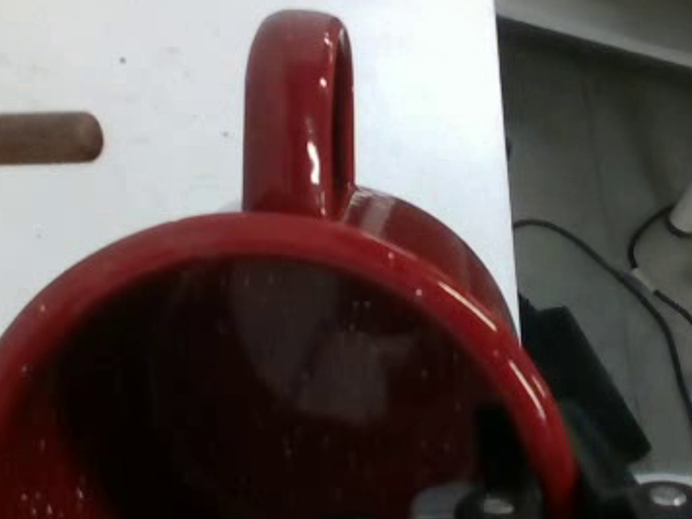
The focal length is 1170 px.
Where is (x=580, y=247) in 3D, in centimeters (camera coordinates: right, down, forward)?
(26.7, -1.3, 134.5)

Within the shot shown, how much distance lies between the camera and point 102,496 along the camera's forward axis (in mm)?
218

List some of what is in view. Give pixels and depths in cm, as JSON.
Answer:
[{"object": "red mug", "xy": [267, 432], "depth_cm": 24.0}]

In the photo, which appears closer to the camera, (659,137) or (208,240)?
(208,240)

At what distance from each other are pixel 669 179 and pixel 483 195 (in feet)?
2.91

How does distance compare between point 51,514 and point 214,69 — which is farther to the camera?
point 214,69

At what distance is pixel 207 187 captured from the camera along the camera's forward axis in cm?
59.1

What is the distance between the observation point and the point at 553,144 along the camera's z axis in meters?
1.44

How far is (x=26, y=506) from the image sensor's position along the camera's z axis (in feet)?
0.64

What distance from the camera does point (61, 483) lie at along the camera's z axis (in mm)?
207

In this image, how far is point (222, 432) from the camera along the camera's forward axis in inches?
9.44

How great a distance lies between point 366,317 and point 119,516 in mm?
61

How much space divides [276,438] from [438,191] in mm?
403

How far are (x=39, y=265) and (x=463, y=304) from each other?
1.318 ft

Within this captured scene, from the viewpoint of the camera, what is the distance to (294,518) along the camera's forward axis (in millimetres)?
243

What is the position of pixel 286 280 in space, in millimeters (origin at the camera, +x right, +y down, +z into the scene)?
(-12, 4, 230)

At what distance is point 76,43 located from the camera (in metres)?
0.63
